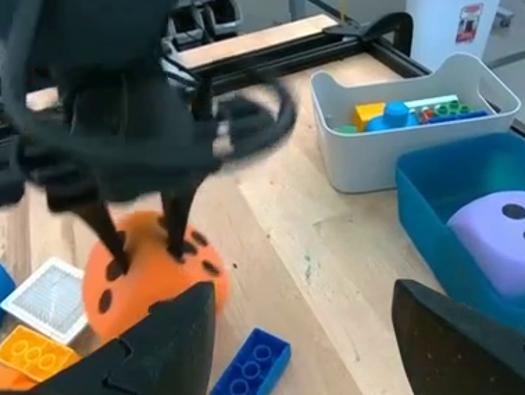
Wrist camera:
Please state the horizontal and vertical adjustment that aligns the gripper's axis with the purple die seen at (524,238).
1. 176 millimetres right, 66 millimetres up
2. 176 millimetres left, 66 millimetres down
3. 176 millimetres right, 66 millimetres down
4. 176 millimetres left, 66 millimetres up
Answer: 3
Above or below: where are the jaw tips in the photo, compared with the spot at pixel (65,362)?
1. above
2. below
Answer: 1
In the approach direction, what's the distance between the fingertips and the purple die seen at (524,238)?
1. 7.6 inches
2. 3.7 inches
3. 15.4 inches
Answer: 1
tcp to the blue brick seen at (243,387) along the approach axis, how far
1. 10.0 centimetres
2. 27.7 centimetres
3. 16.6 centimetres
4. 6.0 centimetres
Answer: 3
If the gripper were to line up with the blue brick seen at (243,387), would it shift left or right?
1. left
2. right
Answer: 1
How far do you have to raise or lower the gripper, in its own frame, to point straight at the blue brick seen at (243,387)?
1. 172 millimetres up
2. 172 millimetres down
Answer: 2
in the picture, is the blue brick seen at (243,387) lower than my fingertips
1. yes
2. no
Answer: 1
